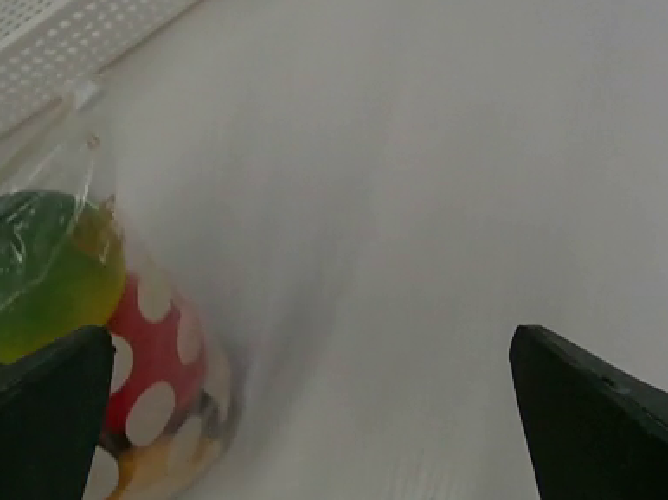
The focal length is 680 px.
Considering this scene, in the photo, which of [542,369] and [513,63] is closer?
[542,369]

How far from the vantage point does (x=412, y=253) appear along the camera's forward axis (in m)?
0.403

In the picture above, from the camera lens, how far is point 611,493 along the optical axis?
0.327 ft

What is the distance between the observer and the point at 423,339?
38.2cm

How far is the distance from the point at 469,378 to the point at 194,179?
236mm

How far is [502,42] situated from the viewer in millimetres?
438

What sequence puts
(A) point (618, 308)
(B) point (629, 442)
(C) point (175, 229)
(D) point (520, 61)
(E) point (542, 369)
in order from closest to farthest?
1. (B) point (629, 442)
2. (E) point (542, 369)
3. (A) point (618, 308)
4. (D) point (520, 61)
5. (C) point (175, 229)

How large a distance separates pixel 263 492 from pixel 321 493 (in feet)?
0.112

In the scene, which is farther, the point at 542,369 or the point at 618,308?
the point at 618,308

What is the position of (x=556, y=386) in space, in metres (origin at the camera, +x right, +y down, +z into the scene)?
(0.041, 0.025, 0.124)

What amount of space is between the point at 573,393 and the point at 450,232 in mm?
288

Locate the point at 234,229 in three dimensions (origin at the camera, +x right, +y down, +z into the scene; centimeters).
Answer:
(-6.6, -1.4, 45.0)

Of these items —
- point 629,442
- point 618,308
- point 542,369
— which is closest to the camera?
point 629,442

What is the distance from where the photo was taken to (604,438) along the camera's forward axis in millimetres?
103

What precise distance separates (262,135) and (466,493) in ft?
0.877

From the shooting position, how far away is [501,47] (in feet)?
1.433

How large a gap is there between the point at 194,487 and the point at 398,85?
0.927 feet

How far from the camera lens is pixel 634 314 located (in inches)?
13.85

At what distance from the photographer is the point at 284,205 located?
44.5cm

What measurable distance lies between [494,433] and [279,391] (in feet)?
0.407

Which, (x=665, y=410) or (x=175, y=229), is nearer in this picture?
(x=665, y=410)

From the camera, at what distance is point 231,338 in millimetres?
421

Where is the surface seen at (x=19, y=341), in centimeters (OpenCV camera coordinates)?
(-11.9, 3.5, 25.5)
